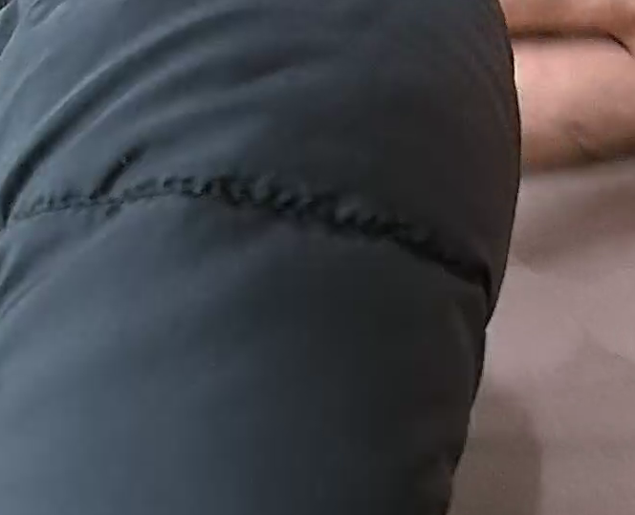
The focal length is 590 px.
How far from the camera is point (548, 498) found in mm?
190

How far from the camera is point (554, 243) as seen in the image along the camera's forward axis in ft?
0.868

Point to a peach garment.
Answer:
(624, 45)

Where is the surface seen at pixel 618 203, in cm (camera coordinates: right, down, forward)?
(14.9, -2.5, 26.0)

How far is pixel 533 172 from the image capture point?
0.303 m

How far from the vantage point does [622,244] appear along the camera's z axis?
24.4 cm

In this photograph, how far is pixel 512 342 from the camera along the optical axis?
0.239m

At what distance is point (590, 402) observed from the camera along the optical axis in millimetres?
205

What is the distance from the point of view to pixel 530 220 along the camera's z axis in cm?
28.1

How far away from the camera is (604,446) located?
192mm

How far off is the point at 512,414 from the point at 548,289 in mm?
60

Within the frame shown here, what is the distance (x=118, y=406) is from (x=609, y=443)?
0.194m

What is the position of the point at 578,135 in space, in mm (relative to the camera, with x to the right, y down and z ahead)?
(135, -59, 272)
